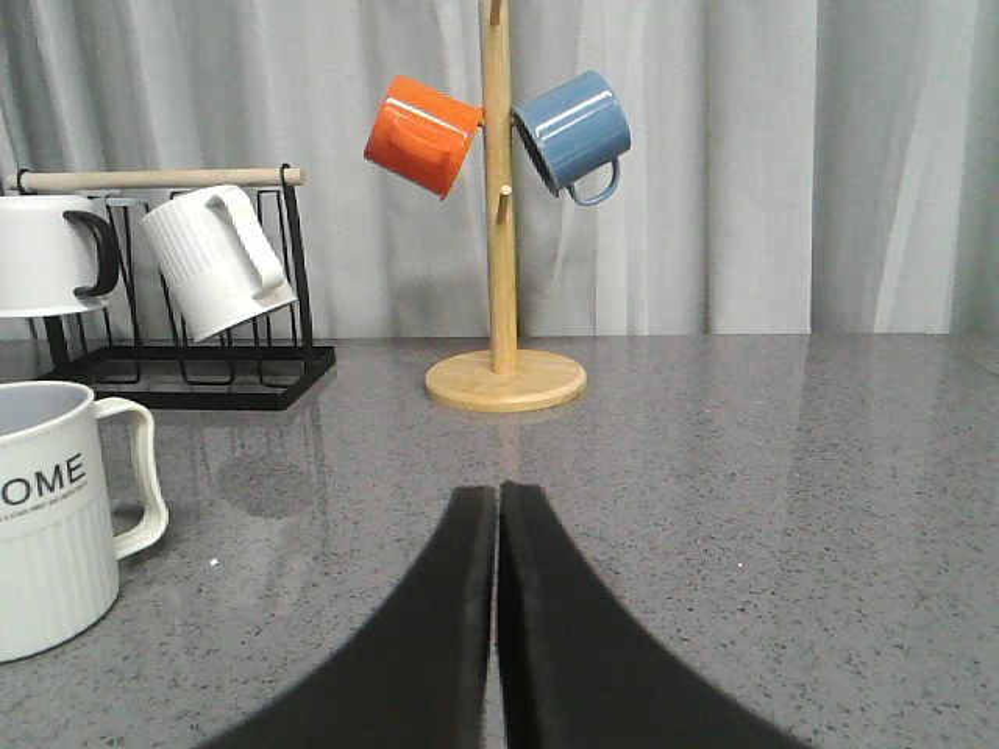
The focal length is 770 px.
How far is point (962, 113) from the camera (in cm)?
67.8
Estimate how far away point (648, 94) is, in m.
0.725
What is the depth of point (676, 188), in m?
0.747
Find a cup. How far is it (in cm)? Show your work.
Position in the image: (60, 550)
Edge pixels: (84, 386), (84, 629)
Size in pixels = 629 - 386 = 243 px
True size: about 10.5 cm
Distance from the camera = focal length * true size / size in pixels = 770 * 10.5 / 243 = 33.3 cm
